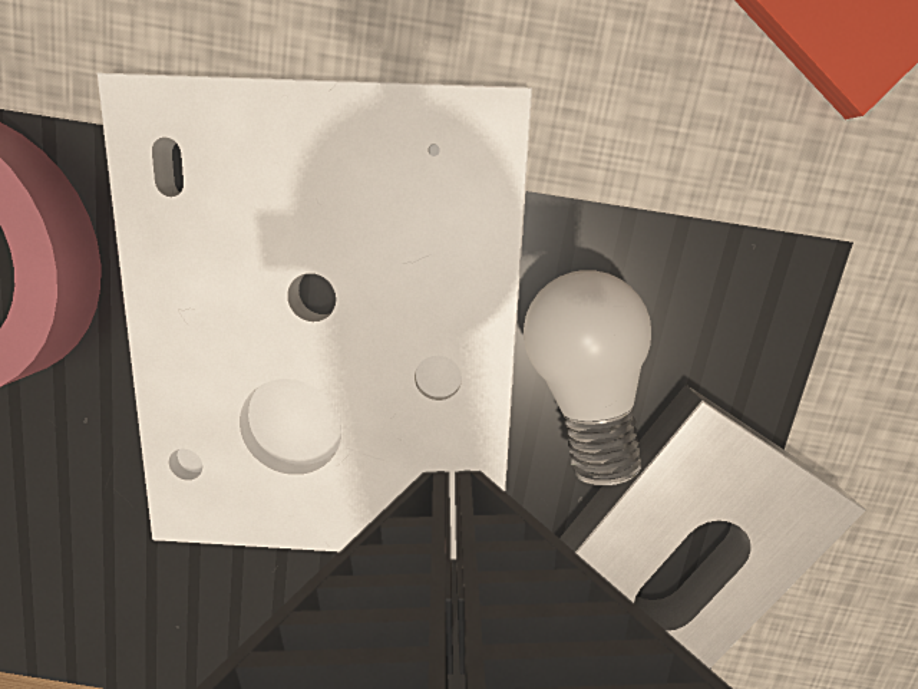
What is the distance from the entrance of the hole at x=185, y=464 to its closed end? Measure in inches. 0.3 in
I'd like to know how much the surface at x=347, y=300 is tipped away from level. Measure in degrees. 0°
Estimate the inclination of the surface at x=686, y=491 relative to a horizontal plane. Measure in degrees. 0°
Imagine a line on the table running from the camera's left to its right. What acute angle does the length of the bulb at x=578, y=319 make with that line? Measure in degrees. 78°
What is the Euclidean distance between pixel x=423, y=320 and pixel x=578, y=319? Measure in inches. 2.4 in
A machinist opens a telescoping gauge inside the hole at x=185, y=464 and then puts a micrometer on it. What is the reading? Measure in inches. 0.6 in
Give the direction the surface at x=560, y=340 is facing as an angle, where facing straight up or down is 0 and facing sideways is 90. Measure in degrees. 32°
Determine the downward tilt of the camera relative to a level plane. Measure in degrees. 75°
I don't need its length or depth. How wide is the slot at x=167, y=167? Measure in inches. 0.4 in
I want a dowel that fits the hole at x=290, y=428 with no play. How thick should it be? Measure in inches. 1.6 in
